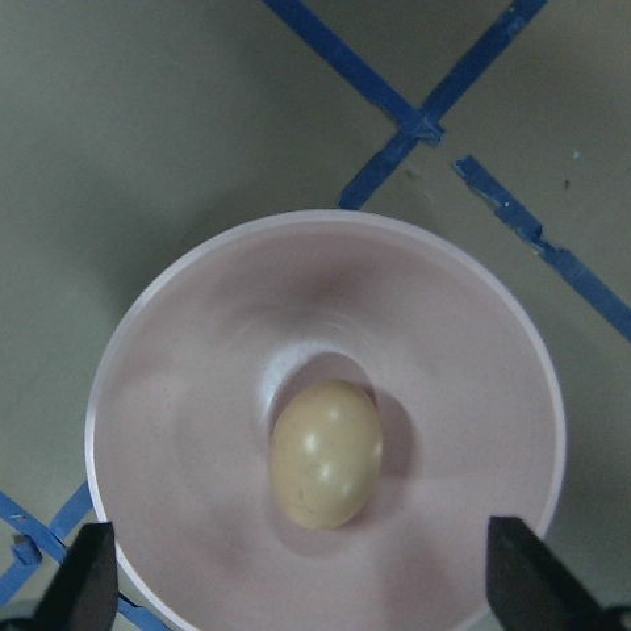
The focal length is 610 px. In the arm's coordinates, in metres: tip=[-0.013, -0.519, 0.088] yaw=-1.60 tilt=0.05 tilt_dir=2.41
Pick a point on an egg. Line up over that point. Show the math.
Egg: pixel (326, 446)
Spot straight below the gripper: (288, 450)
Gap right in the picture ~ 0.014 m
Gap up in the picture ~ 0.001 m
Picture right, in the arm's axes = (cos(yaw), sin(yaw)) = (cos(-1.60), sin(-1.60)) = (-0.029, -1.000)
Picture up, in the arm's axes = (-sin(yaw), cos(yaw)) = (1.000, -0.029)
Move = gap right * picture right + gap up * picture up = 0.014 * (-0.029, -1.000) + 0.001 * (1.000, -0.029) = (0.001, -0.014) m
New position = tip + move = (-0.013, -0.519) + (0.001, -0.014) = (-0.012, -0.533) m
Distance to move = sqrt(0.001**2 + (-0.014)**2) = 0.014 m
Lined up before the move (within 0.02 m)? 0.014 < 0.02, so yes
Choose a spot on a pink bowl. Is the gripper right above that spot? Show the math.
Pink bowl: pixel (293, 299)
Spot straight below the gripper: (288, 450)
Gap right in the picture ~ 0.002 m
Gap up in the picture ~ 0.053 m
Picture right, in the arm's axes = (cos(yaw), sin(yaw)) = (cos(-1.60), sin(-1.60)) = (-0.029, -1.000)
Picture up, in the arm's axes = (-sin(yaw), cos(yaw)) = (1.000, -0.029)
Move = gap right * picture right + gap up * picture up = 0.002 * (-0.029, -1.000) + 0.053 * (1.000, -0.029) = (0.053, -0.004) m
New position = tip + move = (-0.013, -0.519) + (0.053, -0.004) = (0.040, -0.523) m
Distance to move = sqrt(0.053**2 + (-0.004)**2) = 0.053 m
Lined up (within 0.02 m)? 0.053 >= 0.02, so no
